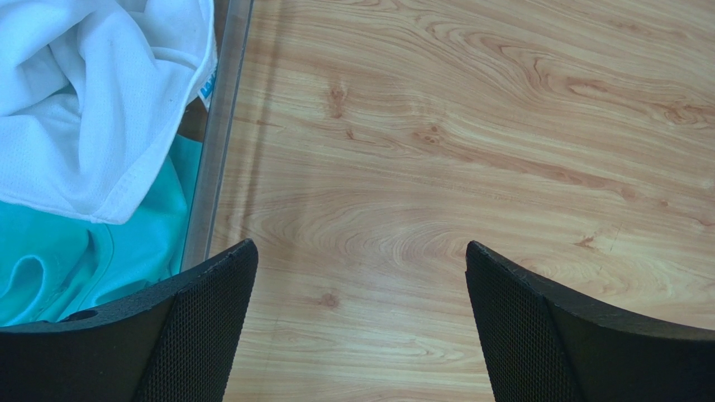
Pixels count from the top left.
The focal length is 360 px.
> What's the distance from the claw tips to the white shirt seen at (x=92, y=101)? [inches] Reply in plain English.
Approximately 6.0 inches.
> Q: lateral offset of the teal shirt seen at (x=75, y=260) from the end effector's fingertips. [inches] Reply in plain English.
For the teal shirt seen at (x=75, y=260): 7.1 inches to the left.
> How far in front of the end effector tip, along its axis, is the teal shirt seen at (x=75, y=260)? [inches] Reply in plain English.
1.4 inches.
